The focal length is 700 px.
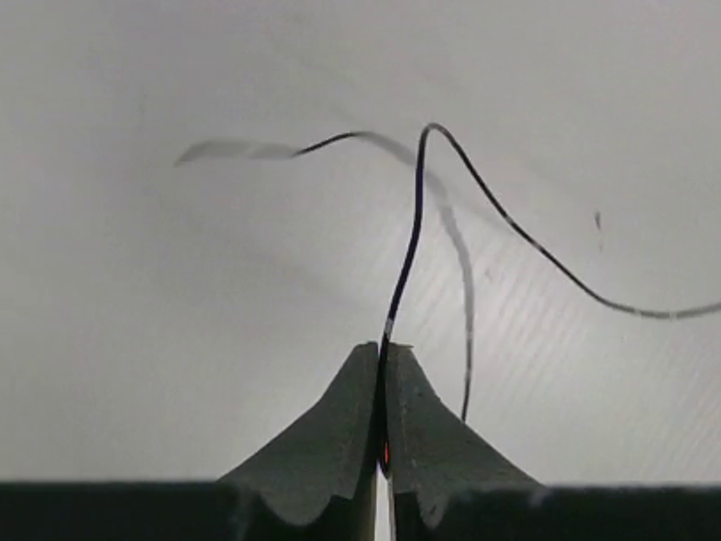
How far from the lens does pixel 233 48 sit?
26.2 centimetres

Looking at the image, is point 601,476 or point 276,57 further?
point 601,476

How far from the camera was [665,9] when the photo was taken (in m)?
0.270

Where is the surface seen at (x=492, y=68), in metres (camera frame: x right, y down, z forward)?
(0.052, -0.079, 0.270)

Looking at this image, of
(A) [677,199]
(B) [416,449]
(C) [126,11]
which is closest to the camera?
(B) [416,449]

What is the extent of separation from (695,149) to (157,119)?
0.215 metres

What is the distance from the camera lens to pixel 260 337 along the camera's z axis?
282mm

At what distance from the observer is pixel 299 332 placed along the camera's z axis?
0.283 m

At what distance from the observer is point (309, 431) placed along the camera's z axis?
96 mm

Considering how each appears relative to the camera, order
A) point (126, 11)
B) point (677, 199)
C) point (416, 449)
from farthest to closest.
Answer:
point (677, 199) > point (126, 11) > point (416, 449)

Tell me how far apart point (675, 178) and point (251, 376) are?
7.60 inches

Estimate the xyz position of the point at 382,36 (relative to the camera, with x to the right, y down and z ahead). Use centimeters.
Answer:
(0.9, -8.9, 26.5)

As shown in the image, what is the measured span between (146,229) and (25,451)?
4.10 inches

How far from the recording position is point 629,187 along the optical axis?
0.282 metres

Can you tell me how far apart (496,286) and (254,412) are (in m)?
0.112

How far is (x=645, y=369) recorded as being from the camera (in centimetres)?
29.8

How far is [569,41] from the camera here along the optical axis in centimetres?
27.0

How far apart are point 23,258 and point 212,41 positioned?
0.358 feet

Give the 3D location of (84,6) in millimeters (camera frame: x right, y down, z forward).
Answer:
(-100, -96, 255)

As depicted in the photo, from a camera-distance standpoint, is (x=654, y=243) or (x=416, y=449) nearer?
(x=416, y=449)

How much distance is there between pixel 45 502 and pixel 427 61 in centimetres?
25.4

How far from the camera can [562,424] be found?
0.299 meters

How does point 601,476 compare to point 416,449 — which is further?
point 601,476
